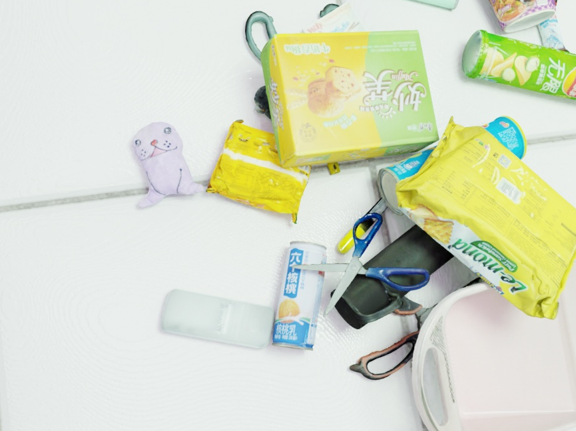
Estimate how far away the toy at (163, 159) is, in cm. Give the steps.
Opposite edges: (151, 123), (171, 195)
Real span parallel to the image plane ≈ 9.6 cm
Apparent span = √((171 − 151)² + (195 − 123)²) = 75 px
Focal length ≈ 610 px
Depth = focal length × real span ÷ apparent span = 610 × 9.6 ÷ 75 = 78.1 cm
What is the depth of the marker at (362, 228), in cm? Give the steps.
Opposite edges: (385, 201), (339, 252)
Real span parallel to the image plane ≈ 9.6 cm
Apparent span = √((385 − 339)² + (252 − 201)²) = 69 px
Depth = focal length × real span ÷ apparent span = 610 × 9.6 ÷ 69 = 84.9 cm
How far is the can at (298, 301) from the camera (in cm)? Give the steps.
Opposite edges: (306, 242), (292, 347)
Real span parallel to the image plane ≈ 13.6 cm
Apparent span = √((306 − 292)² + (347 − 242)²) = 106 px
Depth = focal length × real span ÷ apparent span = 610 × 13.6 ÷ 106 = 78.3 cm
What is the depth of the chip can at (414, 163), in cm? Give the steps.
Opposite edges: (379, 195), (521, 129)
Real span parallel to the image plane ≈ 21.9 cm
Apparent span = √((521 − 379)² + (195 − 129)²) = 157 px
Depth = focal length × real span ÷ apparent span = 610 × 21.9 ÷ 157 = 85.1 cm
